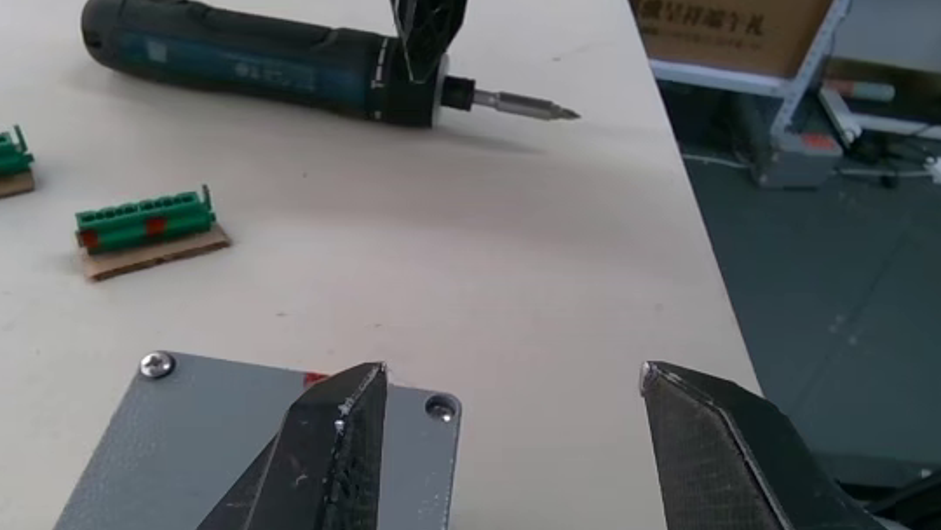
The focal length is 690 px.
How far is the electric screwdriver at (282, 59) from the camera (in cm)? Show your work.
Real size: about 23.4 cm
Edges: (82, 23), (576, 113)
Size in the image = sqrt((576 - 82)^2 + (113 - 23)^2) = 502 px
Depth = focal length * real size / size in the image = 690 * 23.4 / 502 = 32.2 cm
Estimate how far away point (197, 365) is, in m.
0.160
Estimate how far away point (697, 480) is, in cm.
7.8
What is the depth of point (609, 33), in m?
0.438
